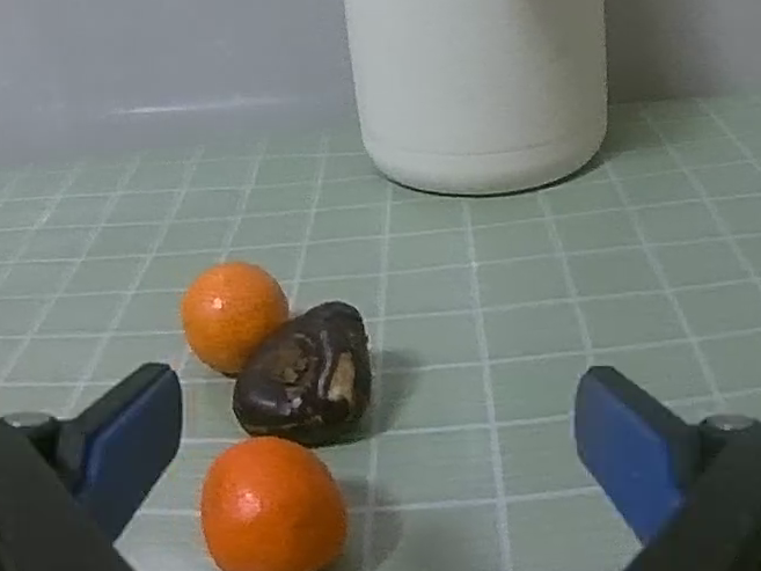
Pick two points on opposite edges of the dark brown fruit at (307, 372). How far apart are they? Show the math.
Actual size ~ 4.1 cm
Edges: (240, 372), (371, 372)
Size in pixels = 371 - 240 = 131 px
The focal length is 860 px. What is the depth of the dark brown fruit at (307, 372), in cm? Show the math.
Distance from the camera = focal length * actual size / size in pixels = 860 * 4.1 / 131 = 26.9 cm
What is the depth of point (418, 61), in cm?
39.3
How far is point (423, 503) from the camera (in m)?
0.23
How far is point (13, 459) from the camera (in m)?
0.08
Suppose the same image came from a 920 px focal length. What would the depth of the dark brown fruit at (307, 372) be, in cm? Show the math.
Distance from the camera = focal length * actual size / size in pixels = 920 * 4.1 / 131 = 28.8 cm
